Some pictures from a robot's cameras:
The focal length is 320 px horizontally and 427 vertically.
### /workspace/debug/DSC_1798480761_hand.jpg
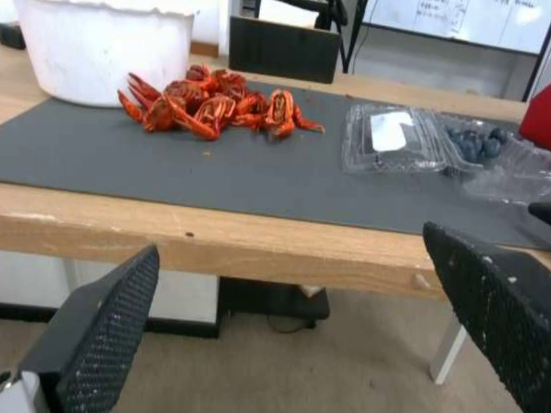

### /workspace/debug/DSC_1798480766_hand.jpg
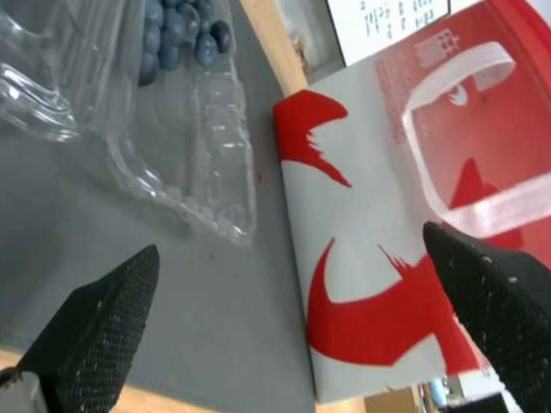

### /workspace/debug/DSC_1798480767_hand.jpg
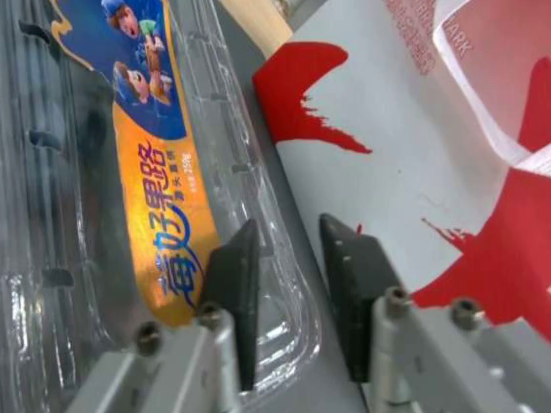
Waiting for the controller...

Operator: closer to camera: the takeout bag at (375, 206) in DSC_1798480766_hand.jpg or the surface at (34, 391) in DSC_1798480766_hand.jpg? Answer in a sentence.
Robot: That's the surface at (34, 391) in DSC_1798480766_hand.jpg.
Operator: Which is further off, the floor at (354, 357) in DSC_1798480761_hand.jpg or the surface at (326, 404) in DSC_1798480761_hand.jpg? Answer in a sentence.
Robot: I think the floor at (354, 357) in DSC_1798480761_hand.jpg.
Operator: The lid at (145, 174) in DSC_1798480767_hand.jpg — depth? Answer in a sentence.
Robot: It's about 11.3 centimeters away.
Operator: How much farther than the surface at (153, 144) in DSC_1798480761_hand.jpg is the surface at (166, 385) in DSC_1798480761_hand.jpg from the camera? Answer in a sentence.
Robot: The surface at (166, 385) in DSC_1798480761_hand.jpg is farther by 66.8 centimeters.
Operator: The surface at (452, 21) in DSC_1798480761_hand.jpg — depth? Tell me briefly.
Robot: Close to 251.0 centimeters.
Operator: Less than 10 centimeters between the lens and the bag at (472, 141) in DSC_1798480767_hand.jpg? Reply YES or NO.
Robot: NO
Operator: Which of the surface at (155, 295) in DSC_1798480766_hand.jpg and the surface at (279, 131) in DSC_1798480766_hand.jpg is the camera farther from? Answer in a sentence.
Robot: It would be the surface at (279, 131) in DSC_1798480766_hand.jpg.
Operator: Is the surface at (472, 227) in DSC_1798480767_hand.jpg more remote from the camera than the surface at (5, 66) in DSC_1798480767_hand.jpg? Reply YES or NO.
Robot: YES
